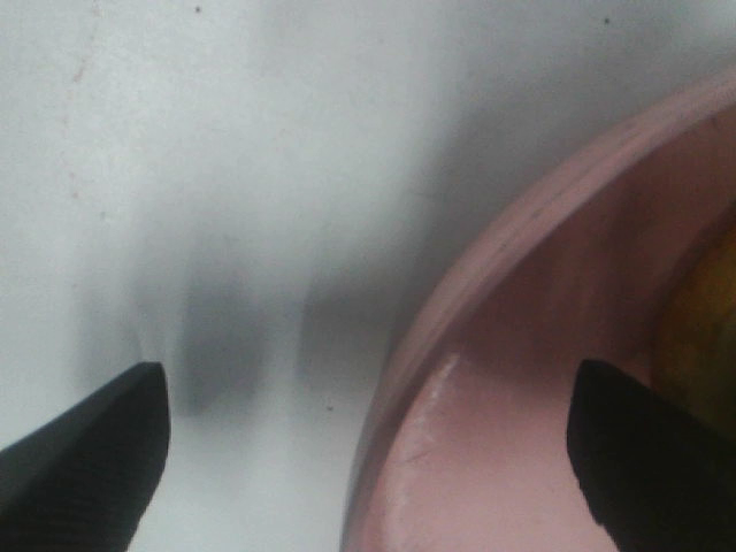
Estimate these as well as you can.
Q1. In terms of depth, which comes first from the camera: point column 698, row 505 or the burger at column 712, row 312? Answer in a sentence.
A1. That would be point column 698, row 505.

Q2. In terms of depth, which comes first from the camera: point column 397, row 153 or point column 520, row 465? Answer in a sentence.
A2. That would be point column 397, row 153.

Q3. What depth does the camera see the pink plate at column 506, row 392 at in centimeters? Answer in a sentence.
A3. I'd estimate 12.8 cm.

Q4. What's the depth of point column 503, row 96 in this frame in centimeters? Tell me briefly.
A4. Estimated at 11.2 cm.

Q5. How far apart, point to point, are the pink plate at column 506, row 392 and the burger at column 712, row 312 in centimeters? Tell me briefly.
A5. About 4.4 cm, straight-line.

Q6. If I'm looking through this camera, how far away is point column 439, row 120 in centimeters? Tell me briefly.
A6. Roughly 11.2 cm.

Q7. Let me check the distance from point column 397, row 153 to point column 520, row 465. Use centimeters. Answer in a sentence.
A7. They're about 7.9 cm apart.

